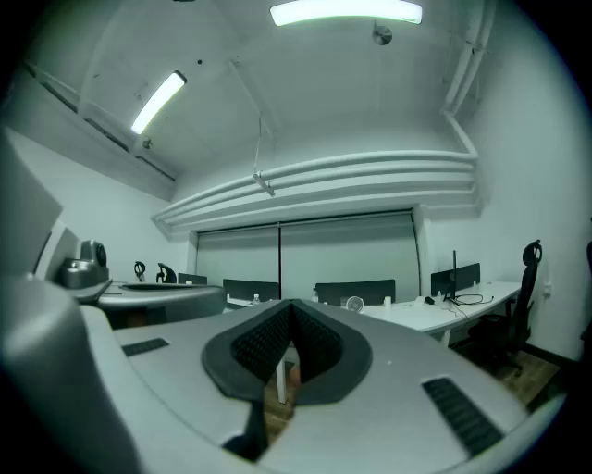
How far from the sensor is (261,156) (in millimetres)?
1923

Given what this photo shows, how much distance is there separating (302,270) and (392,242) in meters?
1.16

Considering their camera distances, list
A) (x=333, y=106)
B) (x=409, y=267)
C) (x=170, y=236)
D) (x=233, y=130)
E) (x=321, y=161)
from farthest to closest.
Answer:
1. (x=170, y=236)
2. (x=233, y=130)
3. (x=333, y=106)
4. (x=409, y=267)
5. (x=321, y=161)

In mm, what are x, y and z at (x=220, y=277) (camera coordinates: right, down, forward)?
(-1226, 714, 2065)

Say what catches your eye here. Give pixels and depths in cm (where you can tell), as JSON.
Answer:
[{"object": "small white fan", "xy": [352, 303], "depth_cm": 99.8}, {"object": "long white desk", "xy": [435, 315]}, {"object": "monitor", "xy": [454, 277]}]

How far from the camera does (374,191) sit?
146.7 cm

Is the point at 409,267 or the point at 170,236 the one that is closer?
the point at 409,267

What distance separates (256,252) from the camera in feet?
6.45

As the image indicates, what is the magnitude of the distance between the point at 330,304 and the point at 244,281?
1.03 meters

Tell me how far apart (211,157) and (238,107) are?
3.859ft

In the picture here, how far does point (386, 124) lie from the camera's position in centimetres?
144.9

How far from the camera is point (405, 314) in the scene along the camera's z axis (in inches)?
33.60

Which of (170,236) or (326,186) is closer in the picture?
(326,186)

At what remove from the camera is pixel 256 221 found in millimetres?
1916

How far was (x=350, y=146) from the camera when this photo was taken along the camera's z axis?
1.54 meters

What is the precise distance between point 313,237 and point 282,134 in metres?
1.66

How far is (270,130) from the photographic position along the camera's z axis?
1.78m

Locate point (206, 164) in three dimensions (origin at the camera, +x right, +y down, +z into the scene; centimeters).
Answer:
(-175.4, -136.4, 231.5)
